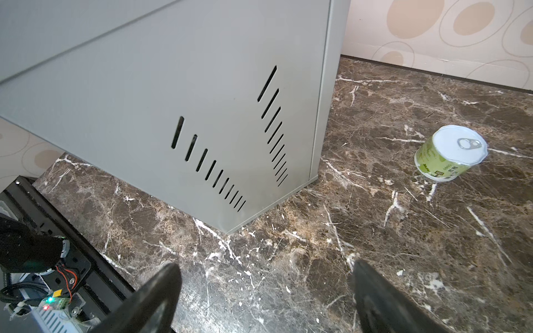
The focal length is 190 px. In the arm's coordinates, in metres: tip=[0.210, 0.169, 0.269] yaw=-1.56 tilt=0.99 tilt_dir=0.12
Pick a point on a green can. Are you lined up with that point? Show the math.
Green can: pixel (454, 149)
Spot straight below the gripper: (289, 275)
Gap right in the image ≈ 0.289 m
Gap up in the image ≈ 0.170 m
Image right, in the arm's axes = (cos(yaw), sin(yaw)) = (cos(-1.56), sin(-1.56)) = (0.011, -1.000)
Image up, in the arm's axes = (-sin(yaw), cos(yaw)) = (1.000, 0.011)
Move = gap right × image right + gap up × image up = 0.289 × (0.011, -1.000) + 0.170 × (1.000, 0.011) = (0.173, -0.287) m
New position = tip + move = (0.210, 0.169) + (0.173, -0.287) = (0.383, -0.118) m
Length of the move = √(0.173² + (-0.287)²) = 0.335 m
Lined up (within 0.02 m)? 0.335 ≥ 0.02, so no
